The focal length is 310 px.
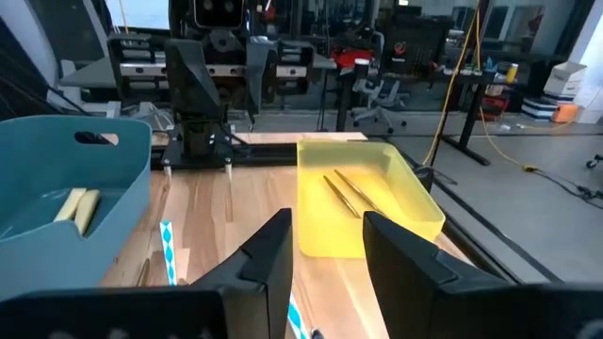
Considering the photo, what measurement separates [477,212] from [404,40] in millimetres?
1298

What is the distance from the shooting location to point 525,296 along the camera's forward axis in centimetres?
4.0

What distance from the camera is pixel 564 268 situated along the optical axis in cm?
168.4

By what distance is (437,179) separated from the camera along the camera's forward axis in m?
2.493

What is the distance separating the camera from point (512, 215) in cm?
213.1

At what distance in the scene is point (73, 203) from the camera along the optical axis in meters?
0.415

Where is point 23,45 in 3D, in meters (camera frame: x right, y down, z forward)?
(-2.286, -0.994, 2.428)

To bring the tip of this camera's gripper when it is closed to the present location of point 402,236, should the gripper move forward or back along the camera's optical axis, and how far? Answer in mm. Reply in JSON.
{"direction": "back", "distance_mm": 27}

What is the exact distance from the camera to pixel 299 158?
52.5cm

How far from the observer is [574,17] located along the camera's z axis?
4153 millimetres

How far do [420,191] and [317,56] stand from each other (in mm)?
730

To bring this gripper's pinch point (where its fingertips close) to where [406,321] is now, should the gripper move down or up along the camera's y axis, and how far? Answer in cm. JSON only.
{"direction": "down", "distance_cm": 1.8}

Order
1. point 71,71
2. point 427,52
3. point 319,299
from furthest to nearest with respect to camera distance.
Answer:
1. point 427,52
2. point 71,71
3. point 319,299

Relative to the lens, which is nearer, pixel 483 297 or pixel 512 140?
pixel 483 297

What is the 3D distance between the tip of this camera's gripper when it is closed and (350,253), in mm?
297

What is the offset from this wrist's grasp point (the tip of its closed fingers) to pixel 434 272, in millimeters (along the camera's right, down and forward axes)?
(16, 3, -45)

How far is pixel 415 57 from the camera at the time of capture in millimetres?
2136

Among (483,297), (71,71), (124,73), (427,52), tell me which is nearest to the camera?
(483,297)

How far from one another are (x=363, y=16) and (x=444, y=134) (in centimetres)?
158.9

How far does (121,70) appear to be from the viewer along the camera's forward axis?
10.41 inches

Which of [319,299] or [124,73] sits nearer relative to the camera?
[124,73]

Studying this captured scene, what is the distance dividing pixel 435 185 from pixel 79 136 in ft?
7.834

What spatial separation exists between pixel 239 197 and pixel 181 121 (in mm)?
176

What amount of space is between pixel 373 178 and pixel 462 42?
2317 mm

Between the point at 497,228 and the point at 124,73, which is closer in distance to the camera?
the point at 124,73

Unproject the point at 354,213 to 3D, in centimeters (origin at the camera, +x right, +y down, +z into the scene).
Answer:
(7.5, 6.9, 48.0)

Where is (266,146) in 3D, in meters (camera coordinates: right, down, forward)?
(-0.087, -0.049, 0.652)
